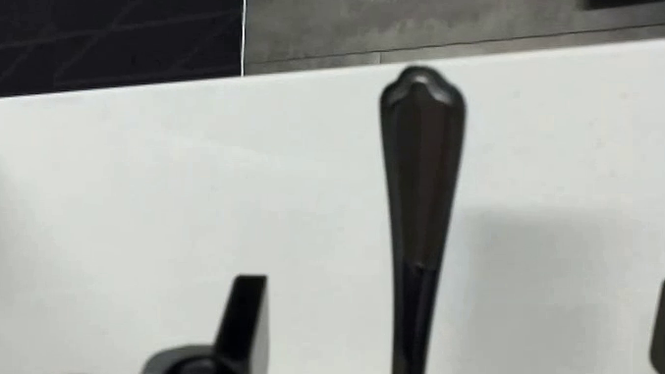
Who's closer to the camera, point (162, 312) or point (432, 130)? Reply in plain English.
Point (432, 130), it seems.
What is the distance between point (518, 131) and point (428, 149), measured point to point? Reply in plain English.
It comes to 5.9 cm.
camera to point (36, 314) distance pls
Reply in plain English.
That's 27.5 cm.
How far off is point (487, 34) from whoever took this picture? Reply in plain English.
108.9 cm.
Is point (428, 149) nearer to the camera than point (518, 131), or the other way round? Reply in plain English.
Looks like point (428, 149).
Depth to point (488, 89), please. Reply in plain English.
It's roughly 19.3 cm from the lens.
